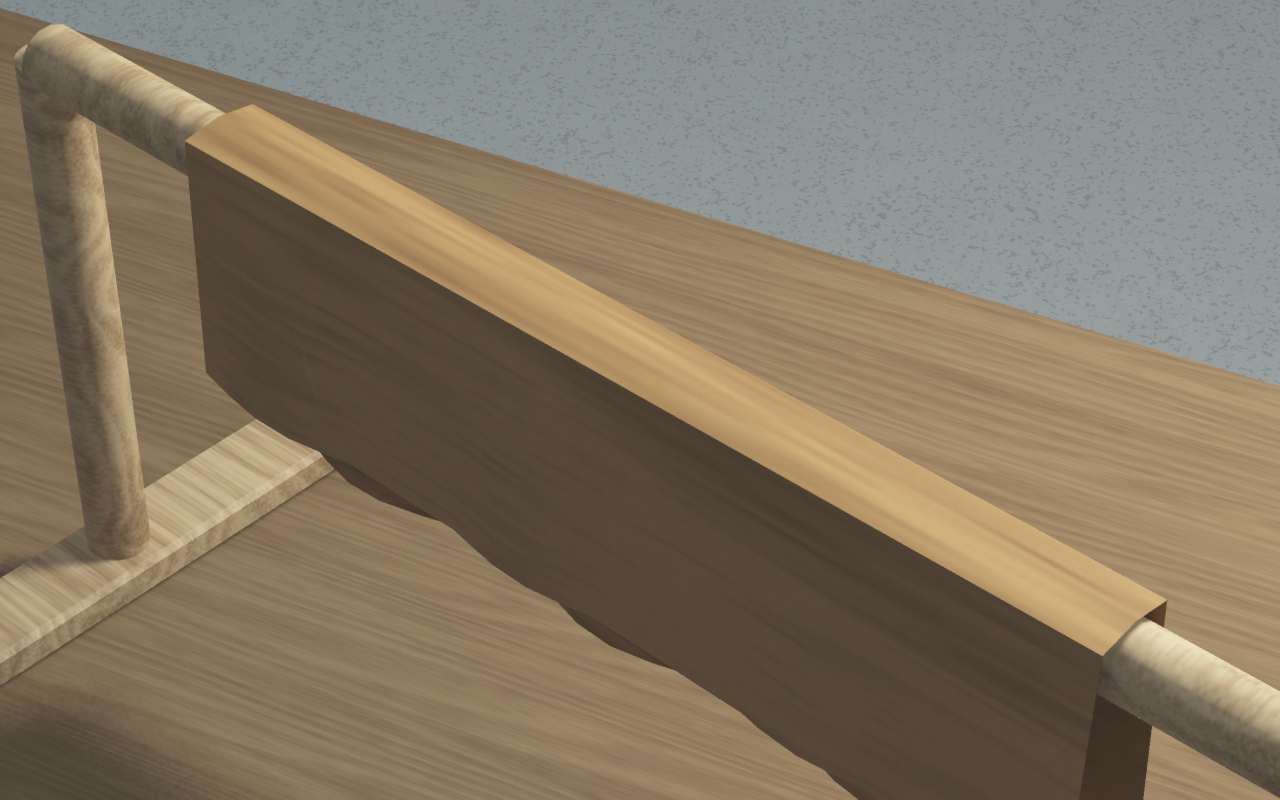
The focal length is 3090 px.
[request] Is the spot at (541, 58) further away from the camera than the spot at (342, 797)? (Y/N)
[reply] Y
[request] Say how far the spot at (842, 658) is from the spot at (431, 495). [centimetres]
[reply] approx. 13.7 centimeters
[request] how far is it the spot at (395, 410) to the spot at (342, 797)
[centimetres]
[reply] approx. 15.1 centimeters
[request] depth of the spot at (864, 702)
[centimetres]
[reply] approx. 70.0 centimeters
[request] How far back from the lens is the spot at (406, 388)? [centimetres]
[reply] approx. 77.4 centimeters
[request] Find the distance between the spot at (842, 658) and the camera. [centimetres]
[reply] approx. 69.9 centimeters
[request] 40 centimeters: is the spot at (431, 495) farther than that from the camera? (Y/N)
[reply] Y
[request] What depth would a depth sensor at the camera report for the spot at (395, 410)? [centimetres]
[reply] approx. 78.2 centimeters
